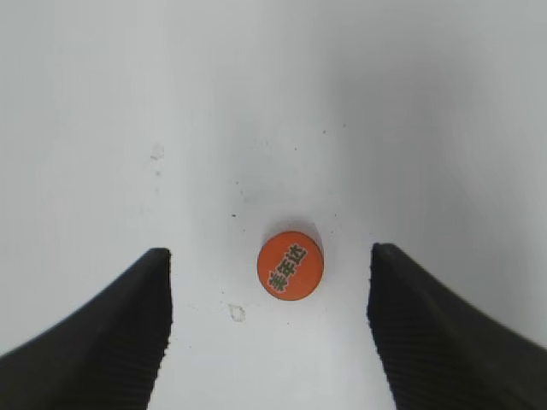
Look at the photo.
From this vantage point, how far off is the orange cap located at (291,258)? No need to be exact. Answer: 17 cm
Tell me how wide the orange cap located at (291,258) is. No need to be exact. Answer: 3 cm
